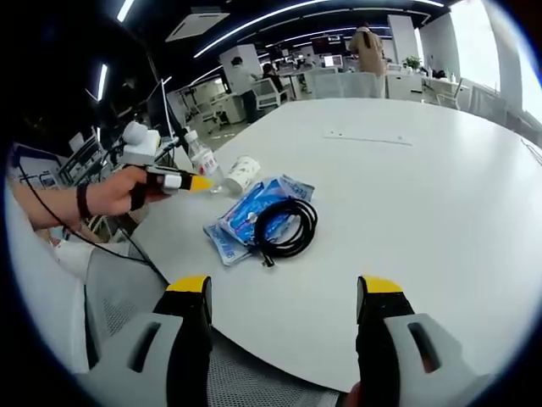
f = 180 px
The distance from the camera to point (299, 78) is 4.83 m.
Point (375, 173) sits 0.36 m from the camera.
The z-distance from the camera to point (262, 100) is 2.85 m.
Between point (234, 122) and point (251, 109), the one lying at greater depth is point (234, 122).
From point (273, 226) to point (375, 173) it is 0.25 m.
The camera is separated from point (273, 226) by 0.31 m.
